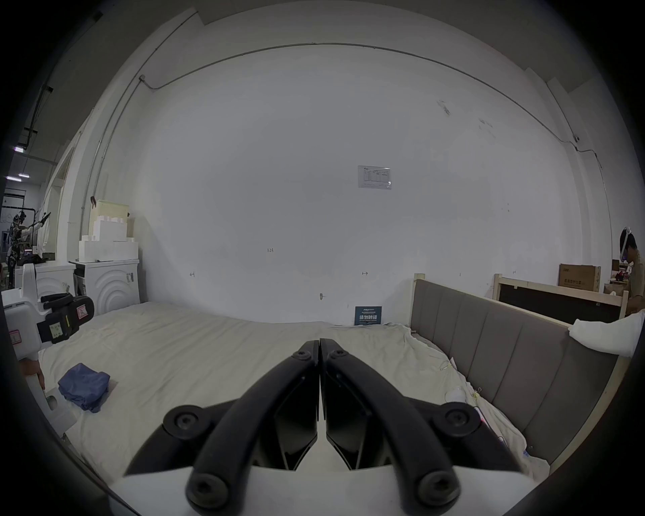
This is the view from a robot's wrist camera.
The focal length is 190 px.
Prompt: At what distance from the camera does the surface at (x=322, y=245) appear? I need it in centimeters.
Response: 119.2 cm

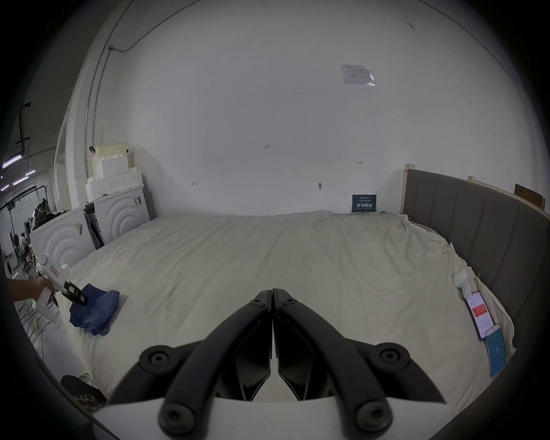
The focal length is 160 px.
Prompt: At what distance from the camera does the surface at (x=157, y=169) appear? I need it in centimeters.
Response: 125.1 cm

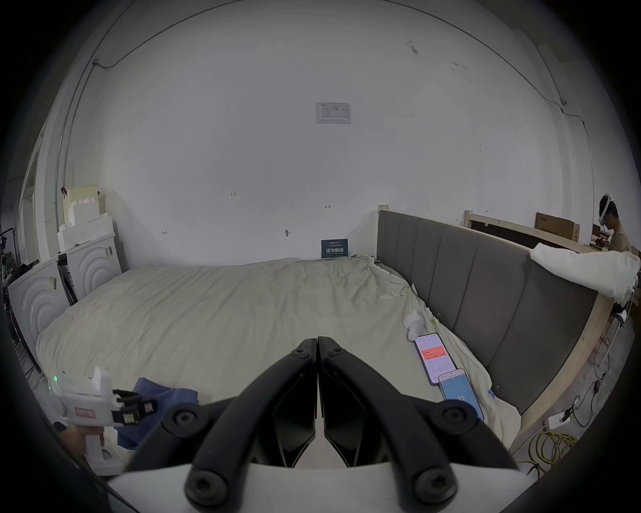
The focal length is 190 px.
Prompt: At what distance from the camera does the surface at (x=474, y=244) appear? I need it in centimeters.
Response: 37.5 cm

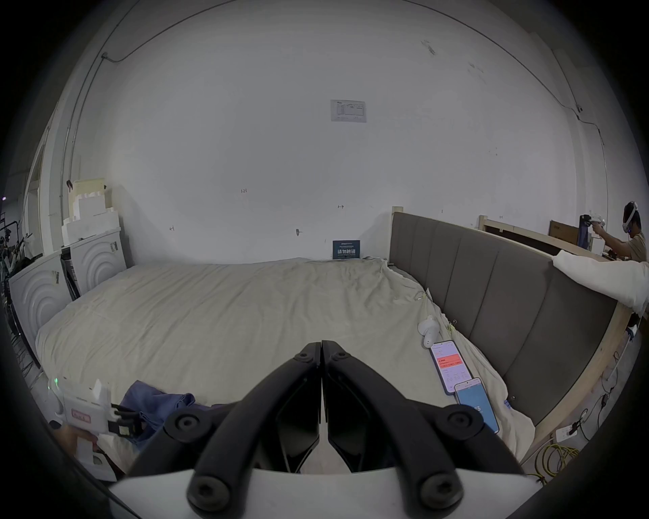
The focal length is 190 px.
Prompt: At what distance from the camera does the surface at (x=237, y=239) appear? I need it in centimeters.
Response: 118.8 cm

